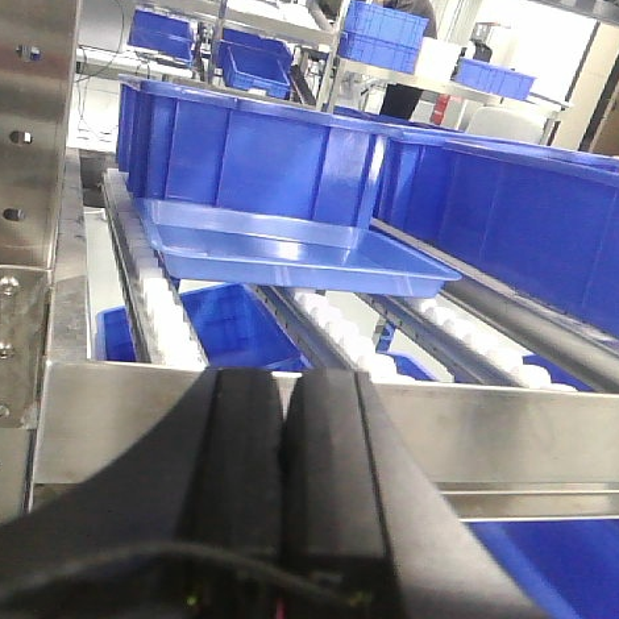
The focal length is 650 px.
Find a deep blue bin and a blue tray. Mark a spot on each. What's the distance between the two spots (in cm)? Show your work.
Deep blue bin: pixel (203, 148), depth ≈ 84.6 cm
Blue tray: pixel (300, 246), depth ≈ 85.8 cm
Difference in the image plane ≈ 17.9 cm
Depth difference = 85.8 − 84.6 = 1.2 cm
Distance = √(difference in the image plane² + depth difference²) = √(17.9² + 1.2²) = 17.9 cm
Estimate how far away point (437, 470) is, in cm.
46.1
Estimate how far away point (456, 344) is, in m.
0.645
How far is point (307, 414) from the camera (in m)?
0.094
